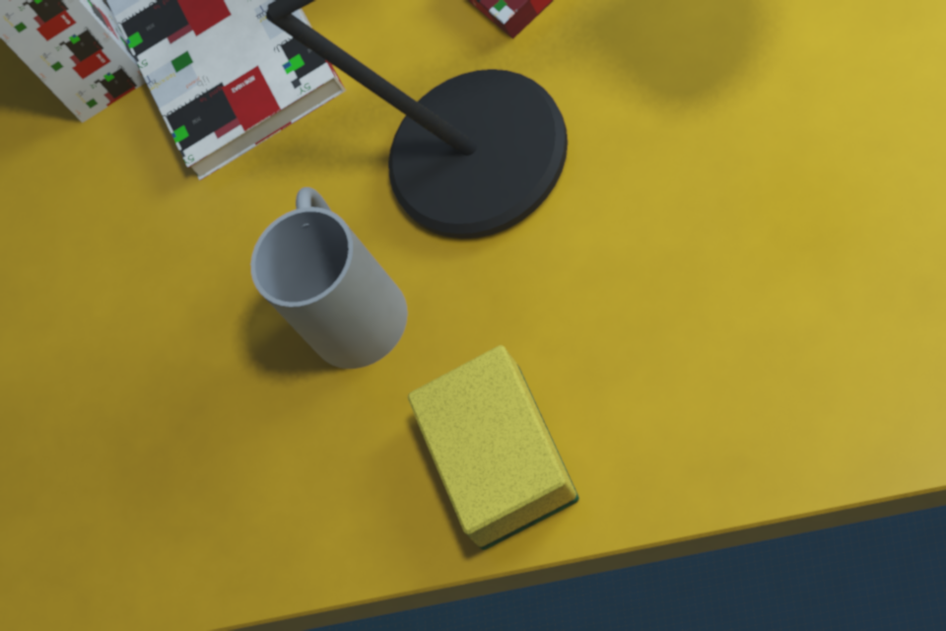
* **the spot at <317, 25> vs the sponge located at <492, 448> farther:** spot at <317, 25>
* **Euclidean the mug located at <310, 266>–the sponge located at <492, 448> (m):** 0.2
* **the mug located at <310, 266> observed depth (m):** 1.6
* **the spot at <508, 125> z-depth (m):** 1.6
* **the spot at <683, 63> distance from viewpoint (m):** 1.6
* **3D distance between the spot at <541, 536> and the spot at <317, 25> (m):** 0.5
